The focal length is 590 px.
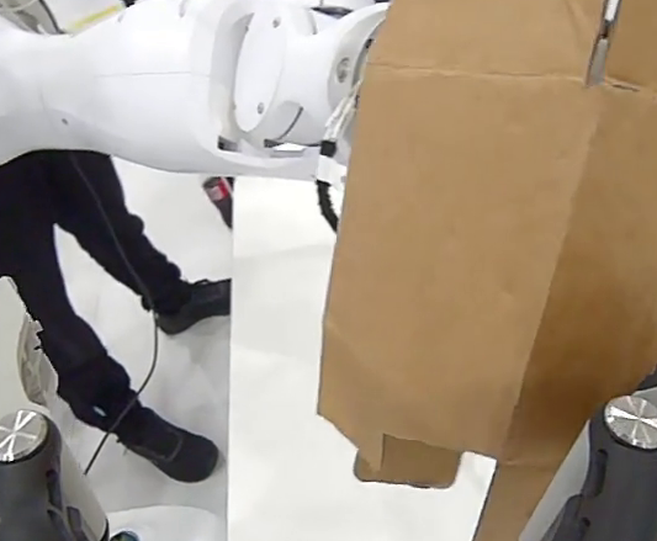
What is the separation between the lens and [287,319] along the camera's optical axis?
1.655ft

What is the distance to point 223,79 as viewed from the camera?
327 mm

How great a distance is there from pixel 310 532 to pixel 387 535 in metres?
0.051

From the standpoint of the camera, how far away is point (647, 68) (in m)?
0.107

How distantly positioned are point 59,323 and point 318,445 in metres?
0.722

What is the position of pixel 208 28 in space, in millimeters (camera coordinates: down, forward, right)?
(-131, 323, -72)

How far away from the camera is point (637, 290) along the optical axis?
12.0cm

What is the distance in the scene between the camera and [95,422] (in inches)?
45.05

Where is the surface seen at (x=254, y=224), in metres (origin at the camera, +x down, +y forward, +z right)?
(-0.042, 0.601, -0.087)

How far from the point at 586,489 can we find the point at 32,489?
7.1 centimetres

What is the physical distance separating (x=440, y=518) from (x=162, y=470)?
948 millimetres

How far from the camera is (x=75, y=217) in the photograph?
40.83 inches

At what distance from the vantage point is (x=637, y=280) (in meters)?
0.119

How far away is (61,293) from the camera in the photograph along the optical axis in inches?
38.62

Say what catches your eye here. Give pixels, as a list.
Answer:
- carton [634,128]
